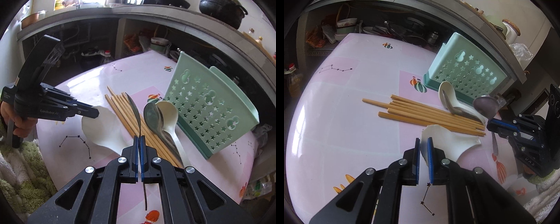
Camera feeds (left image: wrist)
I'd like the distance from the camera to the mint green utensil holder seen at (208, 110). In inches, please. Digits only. 6.1
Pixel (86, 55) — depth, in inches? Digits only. 33.7
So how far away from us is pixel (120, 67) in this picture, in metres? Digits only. 0.359
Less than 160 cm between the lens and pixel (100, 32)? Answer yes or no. Yes
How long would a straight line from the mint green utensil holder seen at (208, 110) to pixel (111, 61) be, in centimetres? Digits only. 97.3
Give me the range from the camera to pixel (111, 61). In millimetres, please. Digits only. 897
